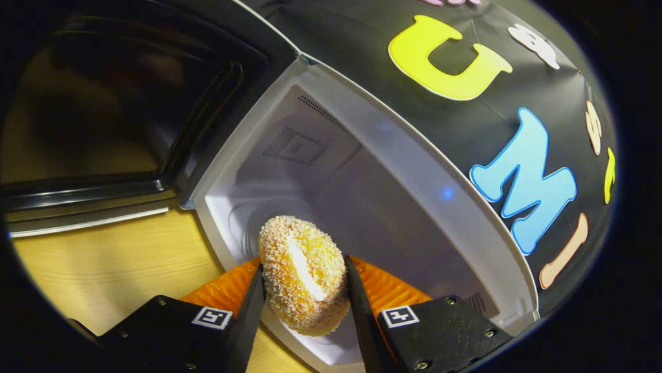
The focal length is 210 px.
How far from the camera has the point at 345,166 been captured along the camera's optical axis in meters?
0.355

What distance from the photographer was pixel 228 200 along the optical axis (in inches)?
8.52

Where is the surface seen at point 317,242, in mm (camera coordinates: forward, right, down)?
(128, -8, 41)

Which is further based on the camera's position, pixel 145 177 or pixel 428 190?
pixel 145 177

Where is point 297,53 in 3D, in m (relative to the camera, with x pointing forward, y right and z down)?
(0.129, -0.023, -0.118)

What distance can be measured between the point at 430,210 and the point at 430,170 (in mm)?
25

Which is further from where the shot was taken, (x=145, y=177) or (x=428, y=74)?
(x=428, y=74)

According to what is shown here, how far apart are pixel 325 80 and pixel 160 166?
17.1 centimetres

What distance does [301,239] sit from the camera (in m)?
0.127

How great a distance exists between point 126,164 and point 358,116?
18.8 cm

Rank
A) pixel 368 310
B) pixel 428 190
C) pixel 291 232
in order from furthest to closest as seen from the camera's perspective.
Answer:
pixel 291 232 → pixel 428 190 → pixel 368 310

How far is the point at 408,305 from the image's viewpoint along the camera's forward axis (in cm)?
7.3

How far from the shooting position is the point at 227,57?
0.096 m

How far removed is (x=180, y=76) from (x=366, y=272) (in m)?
0.185

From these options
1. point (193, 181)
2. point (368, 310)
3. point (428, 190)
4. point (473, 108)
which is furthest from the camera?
point (473, 108)

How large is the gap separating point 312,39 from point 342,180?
0.539 metres

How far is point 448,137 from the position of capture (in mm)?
430

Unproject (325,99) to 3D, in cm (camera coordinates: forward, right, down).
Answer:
(13.4, -0.3, -7.0)

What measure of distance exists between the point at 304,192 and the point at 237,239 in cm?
17.7

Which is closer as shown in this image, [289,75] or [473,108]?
[289,75]

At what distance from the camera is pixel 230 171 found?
0.193m

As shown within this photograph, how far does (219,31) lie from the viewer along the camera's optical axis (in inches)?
2.80

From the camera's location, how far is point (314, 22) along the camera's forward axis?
1.590 ft
